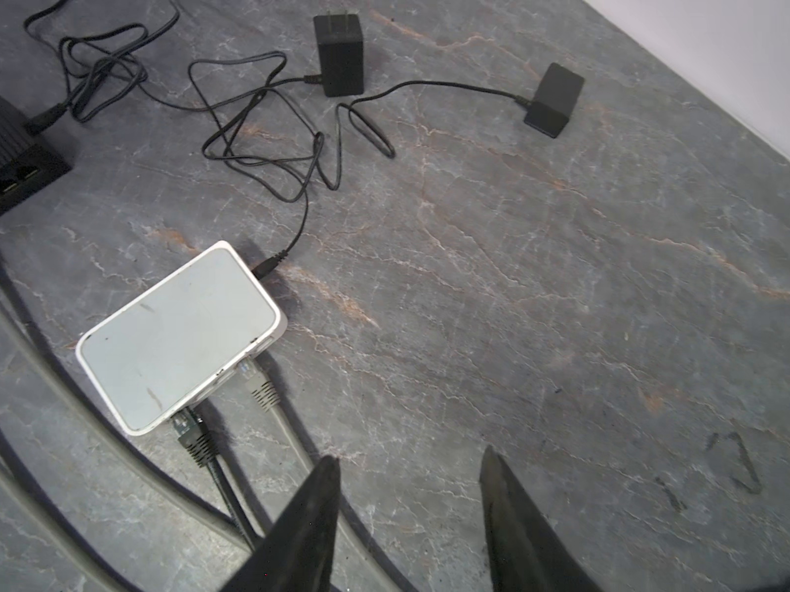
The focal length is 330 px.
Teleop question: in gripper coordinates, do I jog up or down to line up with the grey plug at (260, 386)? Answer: In the tool frame, the vertical direction toward the grey plug at (260, 386) is down.
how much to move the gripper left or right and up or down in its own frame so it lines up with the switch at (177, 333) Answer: The alignment correction needed for the switch at (177, 333) in the gripper frame is 14.3 centimeters left and 3.1 centimeters down.
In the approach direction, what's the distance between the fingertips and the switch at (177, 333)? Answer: Something like 11.2 centimeters.
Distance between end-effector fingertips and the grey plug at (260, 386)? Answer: It's 15.1 centimeters.
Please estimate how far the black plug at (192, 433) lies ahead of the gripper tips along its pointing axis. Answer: It's 8.0 centimeters.
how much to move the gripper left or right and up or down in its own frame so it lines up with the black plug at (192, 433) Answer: It's 12.9 centimeters left and 7.7 centimeters down in the gripper's frame.
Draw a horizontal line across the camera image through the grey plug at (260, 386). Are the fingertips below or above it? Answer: In the camera image, the fingertips are below the grey plug at (260, 386).
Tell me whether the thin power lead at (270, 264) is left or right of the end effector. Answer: It's left for the thin power lead at (270, 264).
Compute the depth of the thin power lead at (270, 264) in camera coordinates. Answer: I'd estimate 23.1 centimeters.
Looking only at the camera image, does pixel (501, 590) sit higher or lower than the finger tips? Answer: In the camera image, pixel (501, 590) appears lower than the finger tips.
